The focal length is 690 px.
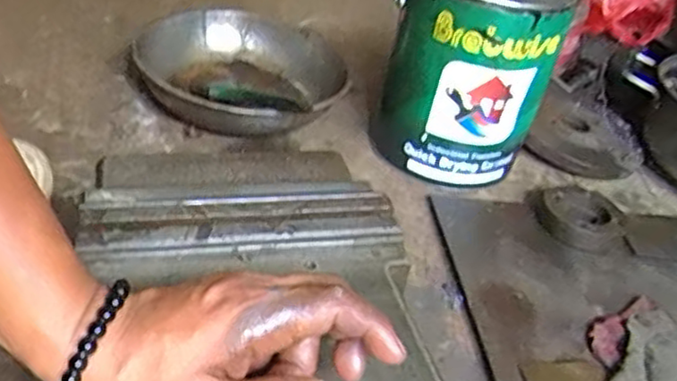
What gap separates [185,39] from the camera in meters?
0.869

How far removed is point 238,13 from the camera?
0.907m

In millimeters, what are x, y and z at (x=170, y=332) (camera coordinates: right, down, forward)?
(-69, 58, 277)

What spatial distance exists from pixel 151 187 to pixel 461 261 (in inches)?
12.25

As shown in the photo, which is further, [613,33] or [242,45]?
[613,33]

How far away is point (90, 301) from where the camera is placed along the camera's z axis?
284mm

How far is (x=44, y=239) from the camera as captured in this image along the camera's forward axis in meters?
0.278

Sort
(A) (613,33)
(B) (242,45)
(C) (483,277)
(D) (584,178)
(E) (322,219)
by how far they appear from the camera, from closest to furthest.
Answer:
(E) (322,219)
(C) (483,277)
(D) (584,178)
(B) (242,45)
(A) (613,33)

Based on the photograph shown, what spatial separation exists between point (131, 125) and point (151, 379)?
0.525 metres

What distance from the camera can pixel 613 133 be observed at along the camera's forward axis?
868 mm

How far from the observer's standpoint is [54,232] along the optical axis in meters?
0.284

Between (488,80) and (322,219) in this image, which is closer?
(322,219)

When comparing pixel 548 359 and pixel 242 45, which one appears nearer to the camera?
pixel 548 359

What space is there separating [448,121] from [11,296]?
1.650 ft

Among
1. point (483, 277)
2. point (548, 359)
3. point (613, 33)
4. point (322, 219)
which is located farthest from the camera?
point (613, 33)

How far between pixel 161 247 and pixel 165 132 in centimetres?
37.7

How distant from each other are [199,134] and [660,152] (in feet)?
1.751

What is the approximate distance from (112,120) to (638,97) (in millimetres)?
626

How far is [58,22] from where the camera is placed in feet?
3.133

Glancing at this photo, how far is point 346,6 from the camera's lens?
1.376 metres

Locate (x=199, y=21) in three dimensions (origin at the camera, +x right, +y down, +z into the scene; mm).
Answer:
(-182, -223, 896)

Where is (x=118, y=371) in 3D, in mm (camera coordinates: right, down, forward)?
(-88, 72, 271)

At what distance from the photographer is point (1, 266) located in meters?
0.267
